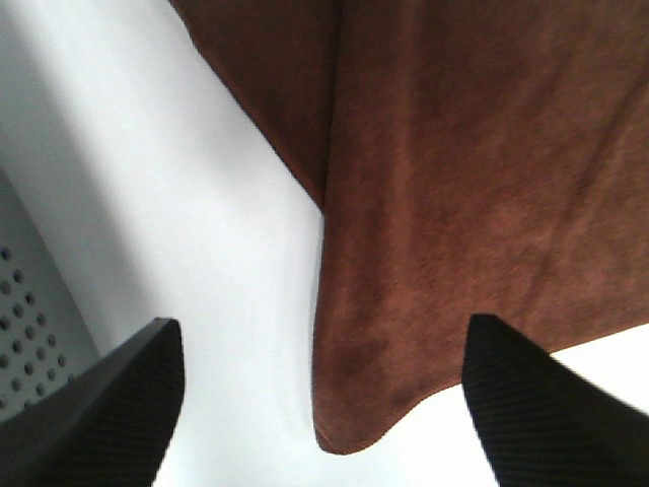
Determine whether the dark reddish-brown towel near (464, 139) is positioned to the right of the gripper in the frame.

Yep.

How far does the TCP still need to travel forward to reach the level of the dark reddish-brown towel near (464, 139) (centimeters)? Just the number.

11.9

